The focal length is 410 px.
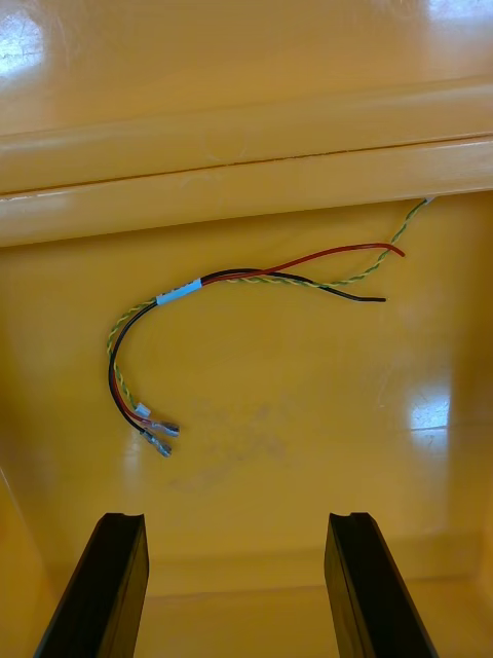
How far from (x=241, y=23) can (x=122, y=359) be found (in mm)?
161

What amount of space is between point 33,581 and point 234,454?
0.168 meters

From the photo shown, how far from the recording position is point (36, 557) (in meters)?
0.273

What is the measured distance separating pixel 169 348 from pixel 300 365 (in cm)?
7.0

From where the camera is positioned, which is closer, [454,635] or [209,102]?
[209,102]

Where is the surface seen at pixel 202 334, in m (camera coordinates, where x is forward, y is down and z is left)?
(0.211, 0.003, 0.018)

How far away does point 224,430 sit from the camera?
23.4cm

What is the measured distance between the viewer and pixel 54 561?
0.908 ft

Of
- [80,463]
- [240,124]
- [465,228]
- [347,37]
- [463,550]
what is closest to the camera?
[240,124]

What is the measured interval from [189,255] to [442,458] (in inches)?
7.56

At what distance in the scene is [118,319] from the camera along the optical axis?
0.680 ft

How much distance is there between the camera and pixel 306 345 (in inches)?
8.43

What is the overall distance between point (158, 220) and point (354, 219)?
0.338 feet

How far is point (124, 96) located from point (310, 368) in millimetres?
156

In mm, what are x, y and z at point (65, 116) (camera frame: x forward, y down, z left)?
(171, -90, 73)

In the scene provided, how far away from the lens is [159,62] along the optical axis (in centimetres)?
16.4

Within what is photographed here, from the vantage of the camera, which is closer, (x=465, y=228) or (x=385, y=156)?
(x=385, y=156)

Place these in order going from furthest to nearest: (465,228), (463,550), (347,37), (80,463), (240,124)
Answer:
(463,550) → (80,463) → (465,228) → (347,37) → (240,124)

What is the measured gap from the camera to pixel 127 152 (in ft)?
0.389

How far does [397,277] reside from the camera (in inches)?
7.87

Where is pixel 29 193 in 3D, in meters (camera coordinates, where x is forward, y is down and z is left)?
(0.122, -0.041, 0.063)

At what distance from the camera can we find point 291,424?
233mm

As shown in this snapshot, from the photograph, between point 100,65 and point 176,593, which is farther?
point 176,593
